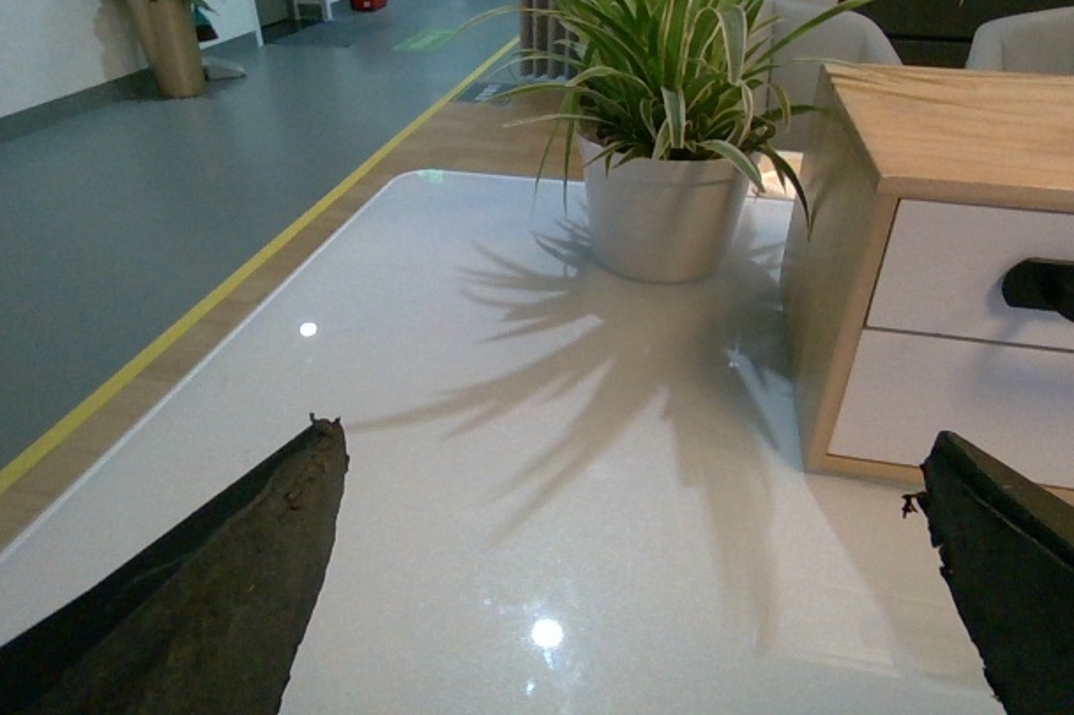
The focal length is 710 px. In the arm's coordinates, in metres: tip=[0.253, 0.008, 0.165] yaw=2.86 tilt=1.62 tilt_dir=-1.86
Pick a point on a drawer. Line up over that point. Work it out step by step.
Drawer: pixel (954, 265)
Spot straight below the gripper: below the picture
Gap right in the picture ≈ 0.198 m
Gap up in the picture ≈ 0.252 m
Picture right, in the arm's axes = (cos(yaw), sin(yaw)) = (cos(2.86), sin(2.86)) = (-0.961, 0.278)
Picture up, in the arm's axes = (-sin(yaw), cos(yaw)) = (-0.278, -0.961)
Move = gap right · picture right + gap up · picture up = 0.198 · (-0.961, 0.278) + 0.252 · (-0.278, -0.961) = (-0.260, -0.187) m
New position = tip + move = (0.253, 0.008) + (-0.260, -0.187) = (-0.007, -0.179) m
Length of the move = √((-0.260)² + (-0.187)²) = 0.320 m
Lined up to begin with (within 0.02 m)? 0.320 ≥ 0.02, so no
